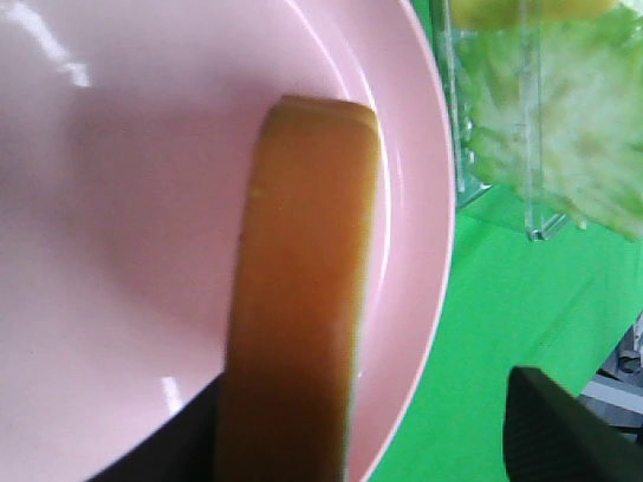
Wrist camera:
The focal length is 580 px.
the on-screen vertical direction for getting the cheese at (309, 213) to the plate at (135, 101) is up
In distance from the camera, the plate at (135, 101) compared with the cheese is farther.
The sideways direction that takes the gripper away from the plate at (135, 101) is right.
